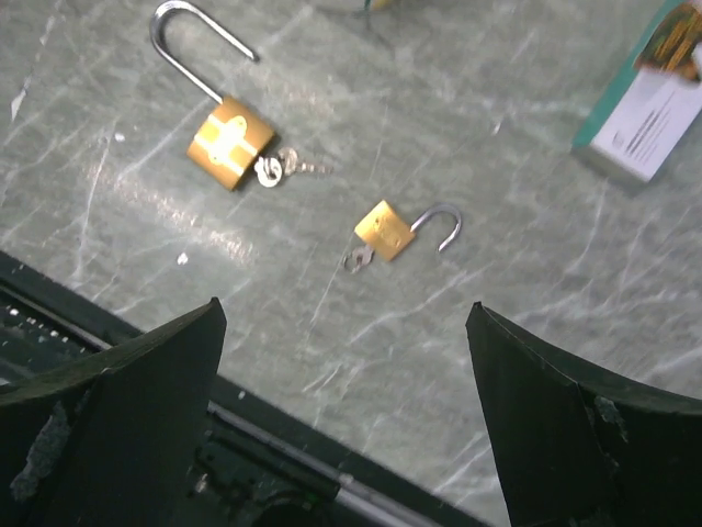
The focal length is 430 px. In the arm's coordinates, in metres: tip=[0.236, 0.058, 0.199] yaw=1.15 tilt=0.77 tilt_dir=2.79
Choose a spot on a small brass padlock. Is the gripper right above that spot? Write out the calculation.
Small brass padlock: pixel (387, 230)
Where the gripper would land: (370, 257)
Gap right in the picture ≈ 0.013 m
Gap up in the picture ≈ 0.022 m
Picture right, in the arm's axes = (cos(yaw), sin(yaw)) = (cos(1.15), sin(1.15)) = (0.408, 0.913)
Picture up, in the arm's axes = (-sin(yaw), cos(yaw)) = (-0.913, 0.408)
Move = gap right * picture right + gap up * picture up = 0.013 * (0.408, 0.913) + 0.022 * (-0.913, 0.408) = (-0.015, 0.021) m
New position = tip + move = (0.236, 0.058) + (-0.015, 0.021) = (0.221, 0.079) m
Distance to move = sqrt((-0.015)^2 + 0.021^2) = 0.026 m
Lined up (within 0.02 m)? 0.026 >= 0.02, so no
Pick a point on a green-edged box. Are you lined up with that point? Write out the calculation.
Green-edged box: pixel (647, 105)
Where the gripper would land: (370, 257)
Gap right in the picture ≈ 0.178 m
Gap up in the picture ≈ 0.104 m
Picture right, in the arm's axes = (cos(yaw), sin(yaw)) = (cos(1.15), sin(1.15)) = (0.408, 0.913)
Picture up, in the arm's axes = (-sin(yaw), cos(yaw)) = (-0.913, 0.408)
Move = gap right * picture right + gap up * picture up = 0.178 * (0.408, 0.913) + 0.104 * (-0.913, 0.408) = (-0.022, 0.205) m
New position = tip + move = (0.236, 0.058) + (-0.022, 0.205) = (0.214, 0.263) m
Distance to move = sqrt((-0.022)^2 + 0.205^2) = 0.206 m
Lined up (within 0.02 m)? 0.206 >= 0.02, so no
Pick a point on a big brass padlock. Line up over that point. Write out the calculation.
Big brass padlock: pixel (230, 141)
Where the gripper would land: (370, 257)
Gap right in the picture ≈ -0.102 m
Gap up in the picture ≈ 0.087 m
Picture right, in the arm's axes = (cos(yaw), sin(yaw)) = (cos(1.15), sin(1.15)) = (0.408, 0.913)
Picture up, in the arm's axes = (-sin(yaw), cos(yaw)) = (-0.913, 0.408)
Move = gap right * picture right + gap up * picture up = -0.102 * (0.408, 0.913) + 0.087 * (-0.913, 0.408) = (-0.121, -0.058) m
New position = tip + move = (0.236, 0.058) + (-0.121, -0.058) = (0.115, 0.000) m
Distance to move = sqrt((-0.121)^2 + (-0.058)^2) = 0.134 m
Lined up to begin with (within 0.02 m)? 0.134 >= 0.02, so no
